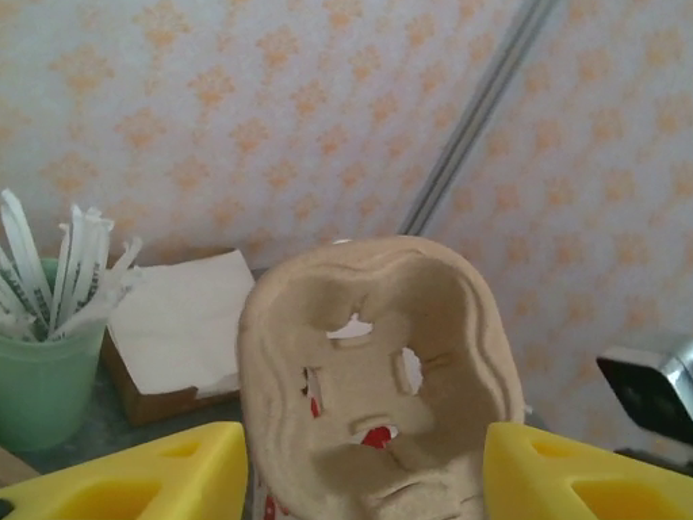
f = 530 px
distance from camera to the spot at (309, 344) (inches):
8.9
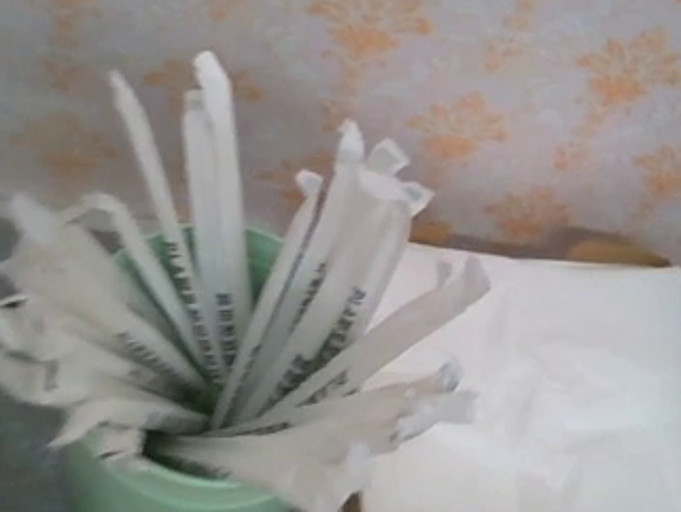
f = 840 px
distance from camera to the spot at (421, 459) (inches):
16.2
